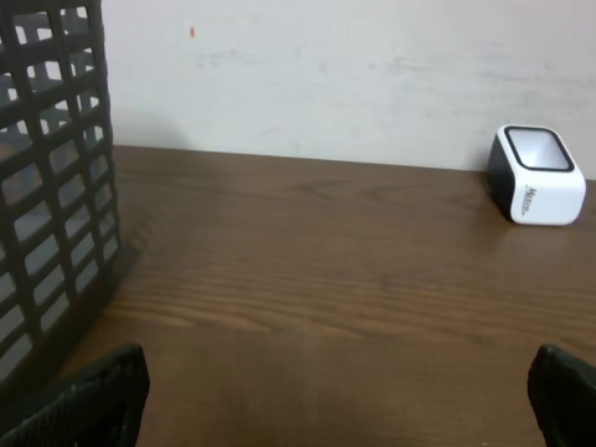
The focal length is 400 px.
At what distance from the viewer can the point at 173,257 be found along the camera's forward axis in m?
0.398

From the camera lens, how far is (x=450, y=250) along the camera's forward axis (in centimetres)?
41.9

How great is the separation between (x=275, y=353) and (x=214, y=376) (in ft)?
0.150

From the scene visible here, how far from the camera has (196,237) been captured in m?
0.428

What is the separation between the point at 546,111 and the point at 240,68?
1.427ft

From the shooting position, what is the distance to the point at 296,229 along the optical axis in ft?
1.461

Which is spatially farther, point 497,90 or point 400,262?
point 497,90

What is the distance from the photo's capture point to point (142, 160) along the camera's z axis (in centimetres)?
58.8

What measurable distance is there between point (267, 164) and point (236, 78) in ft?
0.407

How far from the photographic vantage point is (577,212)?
0.452 meters

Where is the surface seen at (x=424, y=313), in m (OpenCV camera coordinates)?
(0.108, 0.077, 0.337)

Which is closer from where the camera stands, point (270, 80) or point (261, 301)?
point (261, 301)

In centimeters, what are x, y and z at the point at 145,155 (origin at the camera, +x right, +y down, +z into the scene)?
(-21.7, -9.7, 60.1)

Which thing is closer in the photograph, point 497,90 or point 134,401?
point 134,401

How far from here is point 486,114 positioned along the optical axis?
553 mm

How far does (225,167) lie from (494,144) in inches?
14.42

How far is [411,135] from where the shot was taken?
22.86 inches

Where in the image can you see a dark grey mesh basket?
[9,186]
